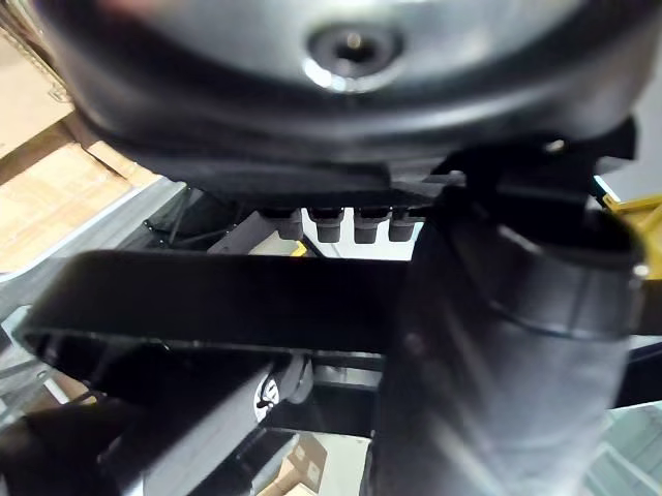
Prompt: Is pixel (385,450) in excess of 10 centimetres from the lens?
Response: No.

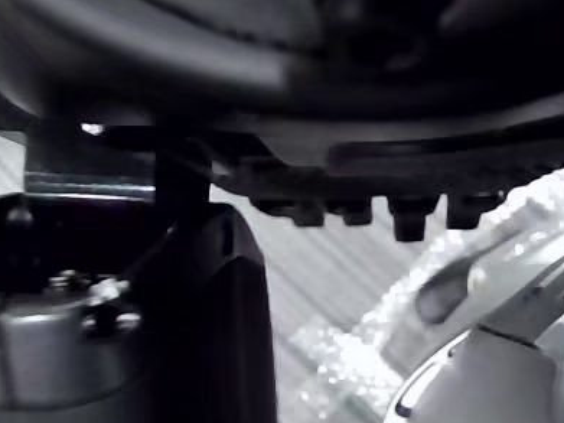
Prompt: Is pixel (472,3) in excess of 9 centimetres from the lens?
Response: No.

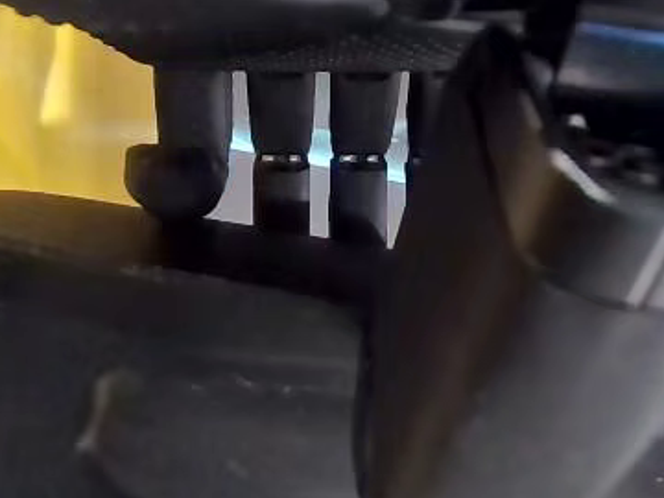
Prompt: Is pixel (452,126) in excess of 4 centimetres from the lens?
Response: Yes.

